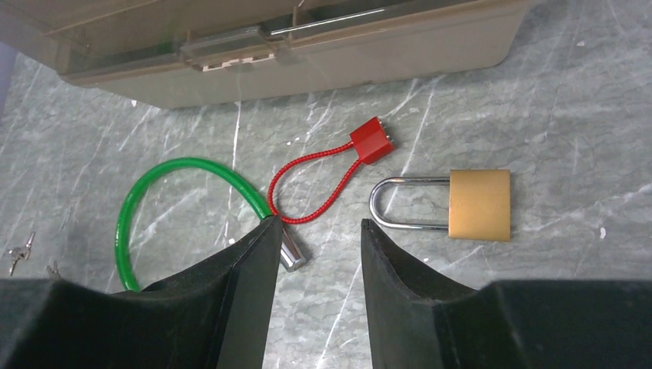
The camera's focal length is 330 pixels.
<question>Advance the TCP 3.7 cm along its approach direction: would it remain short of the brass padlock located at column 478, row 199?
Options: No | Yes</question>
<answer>Yes</answer>
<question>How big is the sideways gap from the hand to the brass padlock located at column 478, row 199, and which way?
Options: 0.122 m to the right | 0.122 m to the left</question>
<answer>0.122 m to the right</answer>
